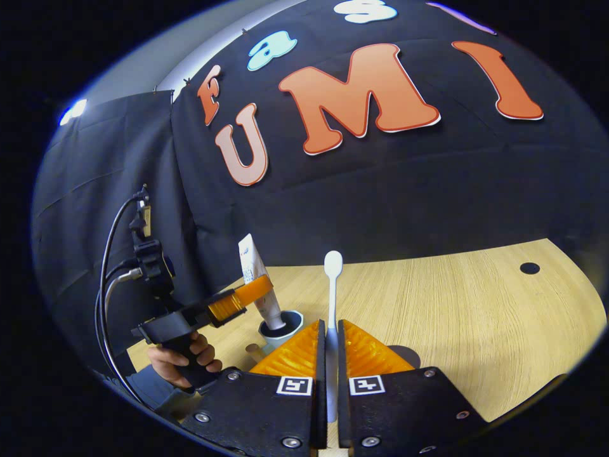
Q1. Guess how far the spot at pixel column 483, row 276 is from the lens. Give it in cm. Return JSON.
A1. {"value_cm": 28.4}

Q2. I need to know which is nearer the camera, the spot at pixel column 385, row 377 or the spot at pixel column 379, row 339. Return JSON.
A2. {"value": "spot at pixel column 385, row 377"}

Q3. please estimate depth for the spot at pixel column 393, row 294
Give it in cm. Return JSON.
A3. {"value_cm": 36.8}

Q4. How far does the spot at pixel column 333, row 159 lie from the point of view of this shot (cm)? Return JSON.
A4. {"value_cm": 50.8}

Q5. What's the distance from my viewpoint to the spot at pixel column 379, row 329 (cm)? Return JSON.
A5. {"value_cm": 28.1}

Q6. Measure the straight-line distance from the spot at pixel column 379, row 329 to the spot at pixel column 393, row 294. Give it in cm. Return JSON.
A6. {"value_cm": 11.2}

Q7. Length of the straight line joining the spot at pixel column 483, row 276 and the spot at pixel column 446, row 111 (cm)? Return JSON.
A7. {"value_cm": 41.7}

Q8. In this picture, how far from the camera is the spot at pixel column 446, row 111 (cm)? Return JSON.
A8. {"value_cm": 28.8}

